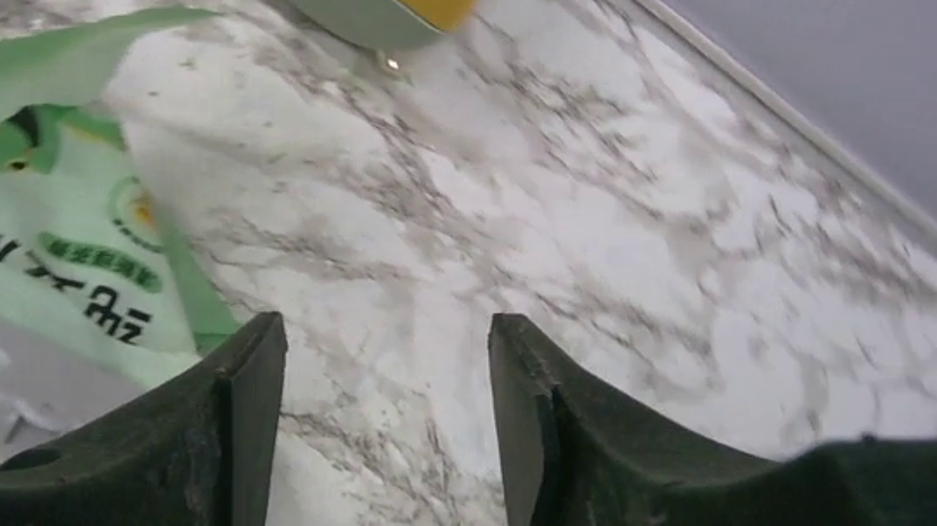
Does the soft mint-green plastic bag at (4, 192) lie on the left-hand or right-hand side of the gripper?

left

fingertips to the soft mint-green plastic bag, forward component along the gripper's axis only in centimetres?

11.3

